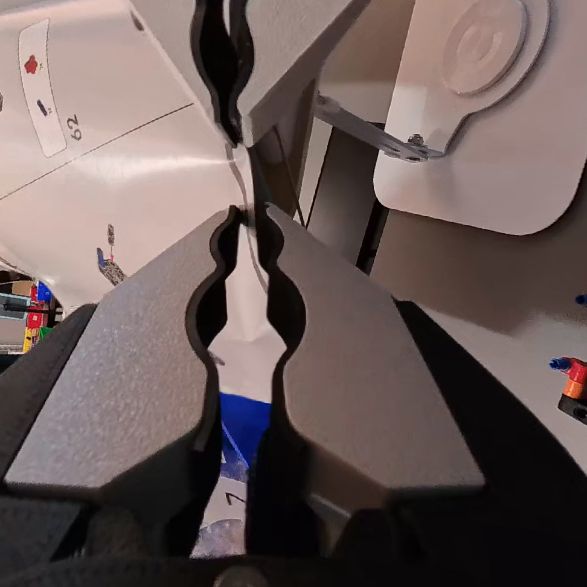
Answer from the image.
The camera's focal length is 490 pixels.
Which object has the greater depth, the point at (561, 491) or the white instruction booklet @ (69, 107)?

the white instruction booklet @ (69, 107)

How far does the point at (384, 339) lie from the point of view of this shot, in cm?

roughly 8.9 centimetres

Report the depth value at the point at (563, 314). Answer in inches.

roughly 10.9 inches

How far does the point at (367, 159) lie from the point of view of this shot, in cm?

roughly 42.2 centimetres

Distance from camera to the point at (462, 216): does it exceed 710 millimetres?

no

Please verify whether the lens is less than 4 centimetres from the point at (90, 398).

no

